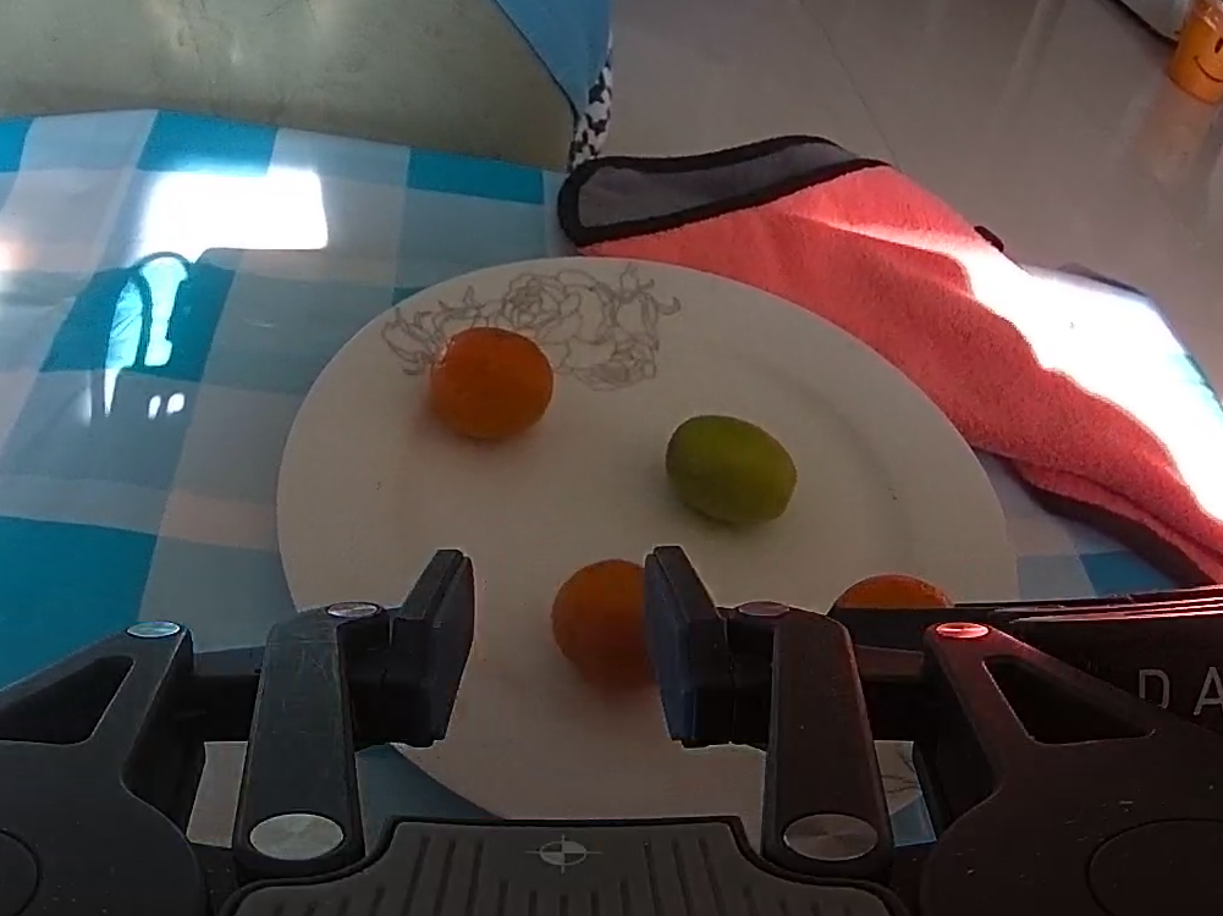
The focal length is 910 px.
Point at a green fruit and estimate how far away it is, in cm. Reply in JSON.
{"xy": [731, 469], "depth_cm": 23.9}
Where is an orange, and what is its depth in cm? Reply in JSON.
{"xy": [492, 375], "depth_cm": 24.7}
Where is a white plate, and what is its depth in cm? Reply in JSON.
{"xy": [649, 348], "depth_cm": 29.9}
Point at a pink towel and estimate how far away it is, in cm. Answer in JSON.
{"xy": [859, 249], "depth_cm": 33.5}
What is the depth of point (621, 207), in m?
0.358
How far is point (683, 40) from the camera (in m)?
1.349
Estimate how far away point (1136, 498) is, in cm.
26.2
